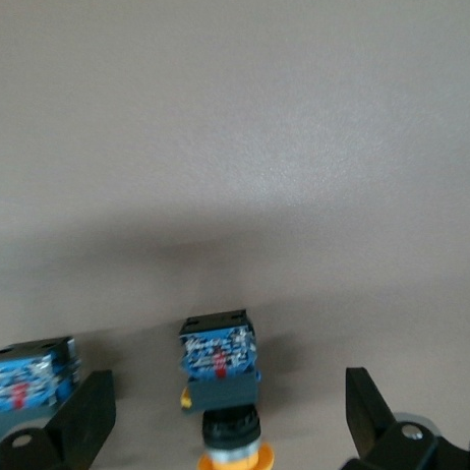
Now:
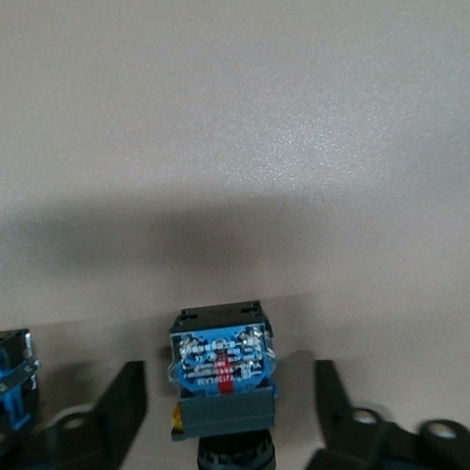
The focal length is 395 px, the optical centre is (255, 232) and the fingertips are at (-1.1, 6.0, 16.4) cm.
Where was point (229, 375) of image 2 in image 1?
[223, 364]
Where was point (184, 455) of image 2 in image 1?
[193, 423]
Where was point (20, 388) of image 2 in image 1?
[68, 380]
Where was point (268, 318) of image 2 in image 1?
[251, 322]
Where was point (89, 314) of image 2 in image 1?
[117, 324]
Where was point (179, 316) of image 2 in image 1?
[185, 323]
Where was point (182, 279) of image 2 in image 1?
[189, 291]
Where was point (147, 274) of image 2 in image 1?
[161, 290]
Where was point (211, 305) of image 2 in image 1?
[209, 314]
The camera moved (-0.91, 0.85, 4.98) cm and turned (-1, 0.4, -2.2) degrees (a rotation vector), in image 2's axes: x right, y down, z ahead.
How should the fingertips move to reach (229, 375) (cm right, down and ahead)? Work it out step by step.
In image 1: (223, 364)
Lens distortion: small
With the camera's turn undone = (223, 364) rotated by (1, -0.4, 2.2) degrees = (216, 355)
Parallax in y = 355 - 375 = -20 px
Pixels from centre = 355 - 232 = 123 px
Depth = (focal length * move down - pixels from centre * move ahead) / parallax = (395 * 0.85 - 123 * 4.98) / (-20) = (335.75 - 612.54) / (-20) = -276.79 / (-20) = 13.8 cm
Right of the camera = (x - centre x) * depth / focal length = (229 - 255) * 13.8 / 395 = -0.9 cm
Down from the camera = (y - centre y) * depth / focal length = (375 - 232) * 13.8 / 395 = 5.0 cm
Offset = (right, down, depth) - fingertips = (-0.9, 5.0, 13.8) - (-1.1, 6.0, 16.4) = (0.2, -1.0, -2.6) cm
Between the fingers? maybe
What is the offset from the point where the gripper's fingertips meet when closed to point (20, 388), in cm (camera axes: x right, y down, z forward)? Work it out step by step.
In image 1: (68, 380)
Lens distortion: small
With the camera's turn undone = (68, 380) rotated by (1, -0.4, 2.2) degrees = (60, 365)
Parallax in x = 60 - 20 = 40 px
Pixels from centre = 60 - 255 = -195 px
Depth = (focal length * move right - pixels from centre * move ahead) / parallax = (395 * (-0.91) - (-195) * 4.98) / 40 = (-359.45 - (-971.1)) / 40 = 611.65 / 40 = 15.3 cm
Right of the camera = (x - centre x) * depth / focal length = (20 - 255) * 15.3 / 395 = -9.1 cm
Down from the camera = (y - centre y) * depth / focal length = (388 - 232) * 15.3 / 395 = 6.0 cm
Offset = (right, down, depth) - fingertips = (-9.1, 6.0, 15.3) - (-1.1, 6.0, 16.4) = (-8.0, 0.0, -1.1) cm
Between the fingers? no
